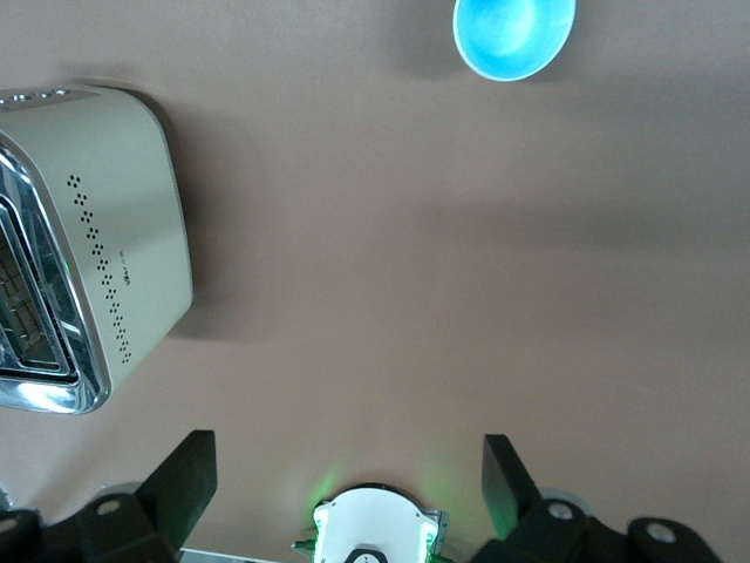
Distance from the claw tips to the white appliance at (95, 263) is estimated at 28.5cm.
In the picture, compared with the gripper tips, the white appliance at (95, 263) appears higher.
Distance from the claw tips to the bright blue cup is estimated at 35.2cm.
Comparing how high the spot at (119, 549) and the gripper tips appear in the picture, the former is lower.
